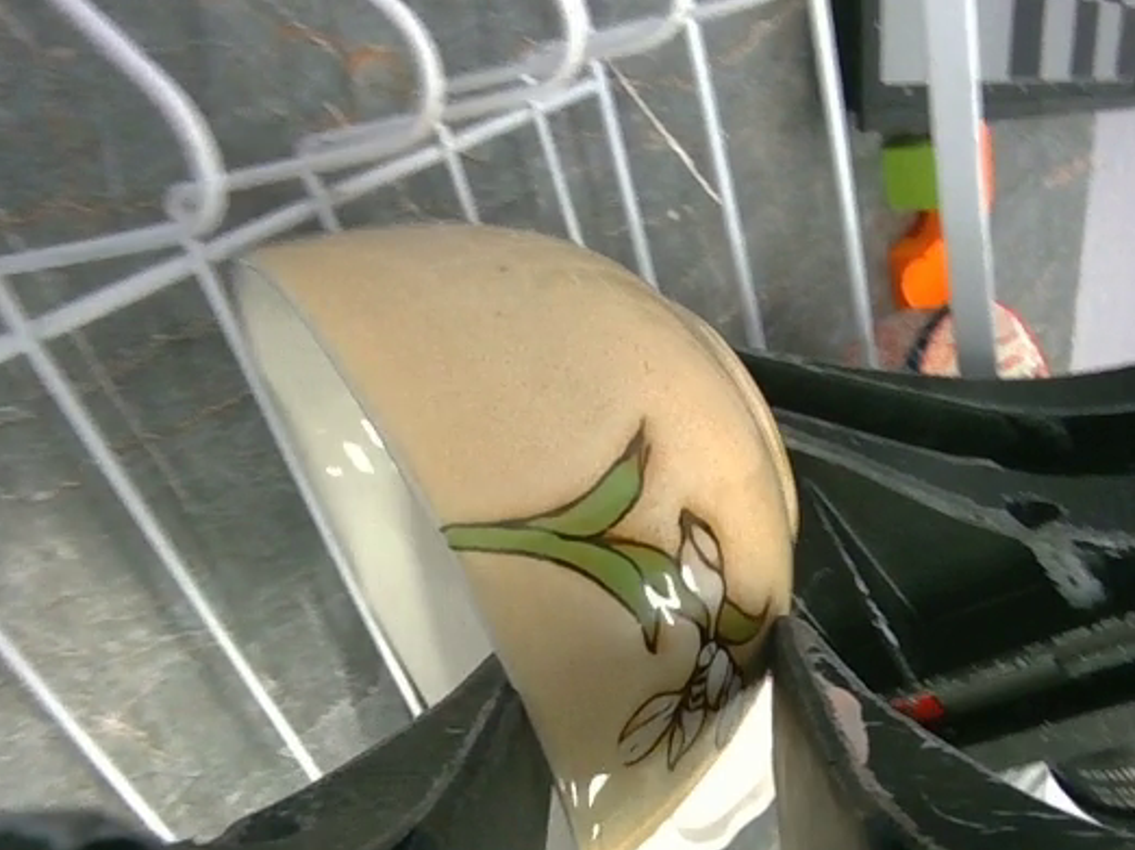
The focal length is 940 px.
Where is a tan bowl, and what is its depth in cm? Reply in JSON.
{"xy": [538, 453], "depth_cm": 11.7}
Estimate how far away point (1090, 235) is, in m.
0.59
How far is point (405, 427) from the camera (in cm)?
11.1
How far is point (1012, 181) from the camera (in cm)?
47.2
